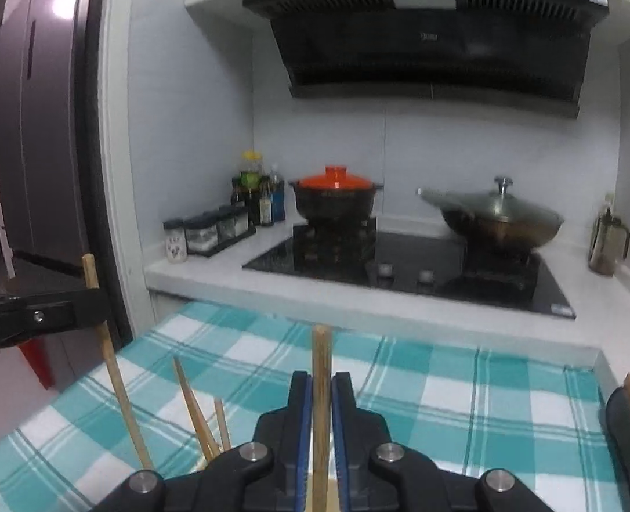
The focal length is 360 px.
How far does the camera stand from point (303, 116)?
1.162 metres

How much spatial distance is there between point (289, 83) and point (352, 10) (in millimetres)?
404

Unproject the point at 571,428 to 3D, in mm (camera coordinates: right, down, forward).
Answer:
(378, 243, 375)

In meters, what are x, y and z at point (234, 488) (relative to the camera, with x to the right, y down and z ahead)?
(-0.018, 0.050, 0.064)

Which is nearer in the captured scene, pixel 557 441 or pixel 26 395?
pixel 557 441

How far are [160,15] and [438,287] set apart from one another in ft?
3.169

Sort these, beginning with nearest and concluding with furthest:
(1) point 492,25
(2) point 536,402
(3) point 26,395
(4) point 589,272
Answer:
(2) point 536,402 < (1) point 492,25 < (4) point 589,272 < (3) point 26,395

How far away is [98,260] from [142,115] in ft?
1.252

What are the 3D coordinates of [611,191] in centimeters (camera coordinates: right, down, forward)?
(91.3, -22.4, 80.7)

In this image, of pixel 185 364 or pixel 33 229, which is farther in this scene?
pixel 33 229

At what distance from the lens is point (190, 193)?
38.37 inches

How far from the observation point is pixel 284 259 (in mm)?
865

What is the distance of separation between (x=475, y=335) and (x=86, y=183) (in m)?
0.904

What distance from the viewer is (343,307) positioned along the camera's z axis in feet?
2.145

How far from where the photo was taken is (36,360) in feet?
4.486

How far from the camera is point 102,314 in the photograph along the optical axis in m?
0.155

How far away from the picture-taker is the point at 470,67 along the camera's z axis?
0.795 m

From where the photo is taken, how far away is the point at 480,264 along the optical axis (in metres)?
0.775

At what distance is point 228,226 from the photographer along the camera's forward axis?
3.286ft

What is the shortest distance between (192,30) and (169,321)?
0.813 metres

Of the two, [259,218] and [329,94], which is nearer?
[329,94]

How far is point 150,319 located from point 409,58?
99.1cm

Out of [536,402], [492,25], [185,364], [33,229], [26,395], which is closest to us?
[536,402]
